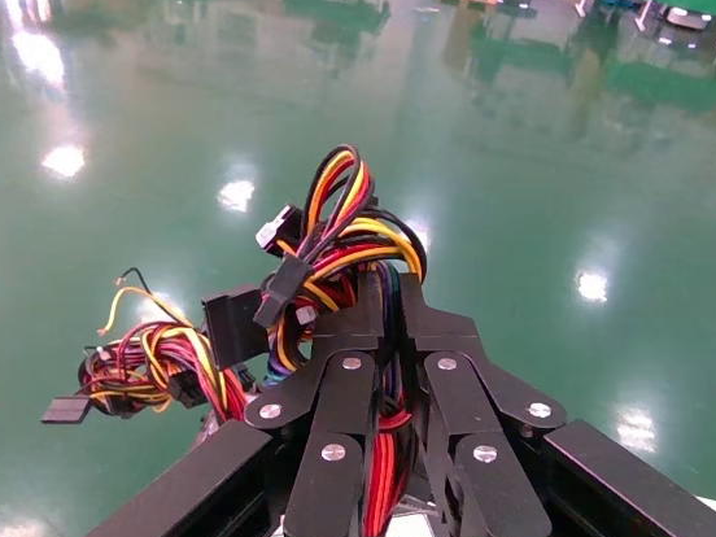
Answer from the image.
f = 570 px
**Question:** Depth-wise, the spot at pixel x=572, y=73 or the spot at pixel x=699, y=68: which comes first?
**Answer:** the spot at pixel x=572, y=73

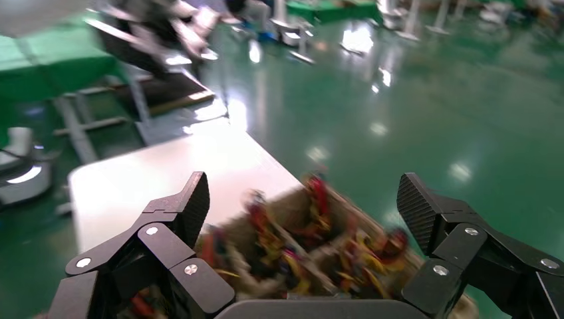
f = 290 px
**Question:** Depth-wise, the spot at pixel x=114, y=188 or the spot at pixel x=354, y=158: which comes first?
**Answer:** the spot at pixel x=114, y=188

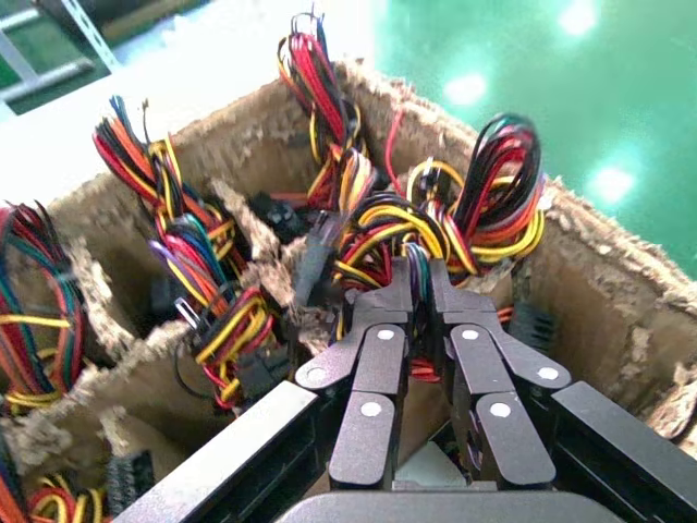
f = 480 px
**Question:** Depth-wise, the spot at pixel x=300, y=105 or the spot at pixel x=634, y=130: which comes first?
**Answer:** the spot at pixel x=300, y=105

